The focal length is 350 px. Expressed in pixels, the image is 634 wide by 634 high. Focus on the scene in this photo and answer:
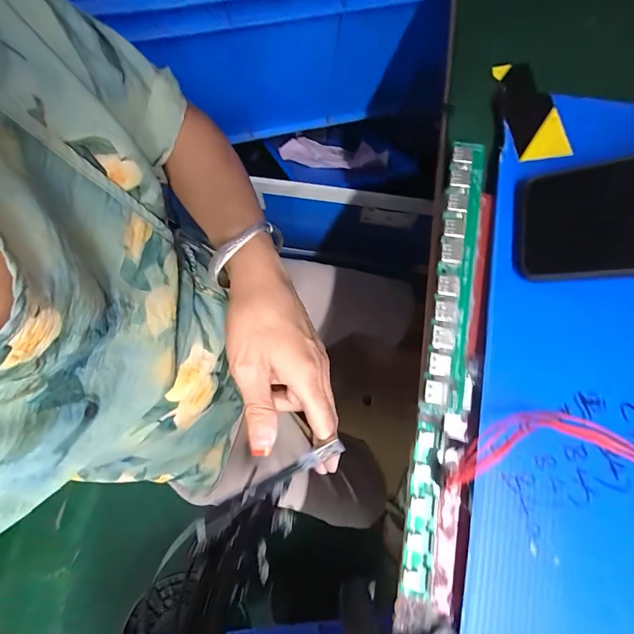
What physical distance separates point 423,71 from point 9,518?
643mm

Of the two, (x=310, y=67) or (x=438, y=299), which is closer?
(x=438, y=299)

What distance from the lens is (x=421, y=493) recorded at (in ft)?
0.72

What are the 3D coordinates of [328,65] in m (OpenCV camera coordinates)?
(0.015, -0.340, 0.475)

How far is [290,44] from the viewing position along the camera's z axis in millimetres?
431

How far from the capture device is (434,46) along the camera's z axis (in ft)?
1.51

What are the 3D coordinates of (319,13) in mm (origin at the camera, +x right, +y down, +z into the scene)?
(3, -332, 384)

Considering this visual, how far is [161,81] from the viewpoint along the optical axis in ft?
0.87

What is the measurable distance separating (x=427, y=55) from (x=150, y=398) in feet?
1.76

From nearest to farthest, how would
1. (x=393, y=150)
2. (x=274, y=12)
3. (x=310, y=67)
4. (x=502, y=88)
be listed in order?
(x=502, y=88) → (x=274, y=12) → (x=310, y=67) → (x=393, y=150)

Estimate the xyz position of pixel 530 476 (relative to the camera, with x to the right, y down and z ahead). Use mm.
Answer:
(128, 96, 211)

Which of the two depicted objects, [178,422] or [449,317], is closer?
[449,317]

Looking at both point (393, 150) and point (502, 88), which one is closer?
point (502, 88)

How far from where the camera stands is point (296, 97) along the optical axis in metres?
0.53

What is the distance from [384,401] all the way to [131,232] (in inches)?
30.33

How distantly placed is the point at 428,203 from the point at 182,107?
369 mm

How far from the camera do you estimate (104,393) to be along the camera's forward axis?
10.59 inches

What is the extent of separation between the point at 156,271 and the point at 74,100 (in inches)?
5.30

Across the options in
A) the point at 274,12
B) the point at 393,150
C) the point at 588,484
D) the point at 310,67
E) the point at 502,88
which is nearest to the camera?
the point at 588,484

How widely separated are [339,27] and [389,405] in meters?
0.77

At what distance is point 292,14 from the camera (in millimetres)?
380

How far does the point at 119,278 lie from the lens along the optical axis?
10.55 inches

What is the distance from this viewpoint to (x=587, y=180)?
0.779 ft
